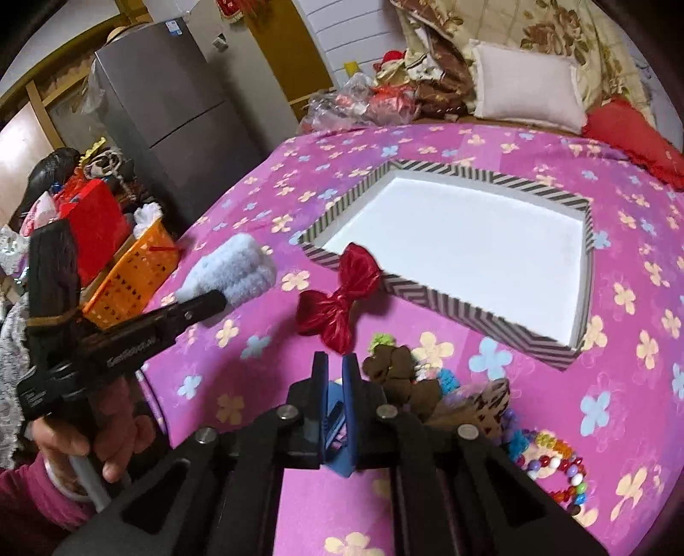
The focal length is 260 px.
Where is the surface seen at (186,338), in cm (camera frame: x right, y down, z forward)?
(-22.0, 7.1, 35.6)

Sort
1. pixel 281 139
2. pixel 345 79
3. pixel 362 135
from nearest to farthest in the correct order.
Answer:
pixel 362 135
pixel 345 79
pixel 281 139

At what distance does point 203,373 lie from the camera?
296 millimetres

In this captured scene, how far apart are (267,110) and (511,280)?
1.74m

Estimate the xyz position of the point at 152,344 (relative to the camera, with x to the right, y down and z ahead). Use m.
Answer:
(-0.098, 0.029, 0.119)

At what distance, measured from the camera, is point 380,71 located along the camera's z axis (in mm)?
804

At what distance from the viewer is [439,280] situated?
10.05 inches

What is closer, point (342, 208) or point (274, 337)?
point (274, 337)

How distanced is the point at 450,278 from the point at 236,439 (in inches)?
9.74

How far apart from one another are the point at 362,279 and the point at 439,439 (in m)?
0.18

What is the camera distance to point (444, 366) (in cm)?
19.9

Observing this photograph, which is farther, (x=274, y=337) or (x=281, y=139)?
(x=281, y=139)

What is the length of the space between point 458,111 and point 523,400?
0.89 meters

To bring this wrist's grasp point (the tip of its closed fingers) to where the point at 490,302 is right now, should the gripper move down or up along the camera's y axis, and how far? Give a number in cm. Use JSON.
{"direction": "up", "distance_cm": 2.8}

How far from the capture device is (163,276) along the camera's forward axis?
51.9 cm

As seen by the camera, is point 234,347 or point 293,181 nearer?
point 234,347

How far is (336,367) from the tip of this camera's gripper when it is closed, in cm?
11.0

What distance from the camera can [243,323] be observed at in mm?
328

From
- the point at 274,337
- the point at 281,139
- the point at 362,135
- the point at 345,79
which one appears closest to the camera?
the point at 274,337

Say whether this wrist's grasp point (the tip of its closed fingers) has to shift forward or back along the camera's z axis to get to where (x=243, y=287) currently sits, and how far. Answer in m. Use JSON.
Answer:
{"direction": "forward", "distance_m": 0.070}

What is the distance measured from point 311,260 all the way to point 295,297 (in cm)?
6.2

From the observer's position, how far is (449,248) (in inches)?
10.89

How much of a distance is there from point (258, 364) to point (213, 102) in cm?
144.5

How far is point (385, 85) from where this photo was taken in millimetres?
762

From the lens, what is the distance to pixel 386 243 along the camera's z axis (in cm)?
32.1

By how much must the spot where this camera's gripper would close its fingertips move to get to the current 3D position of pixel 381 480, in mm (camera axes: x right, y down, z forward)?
(38, 105, 28)

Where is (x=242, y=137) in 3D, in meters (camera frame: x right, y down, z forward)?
(-0.501, -0.890, 1.247)
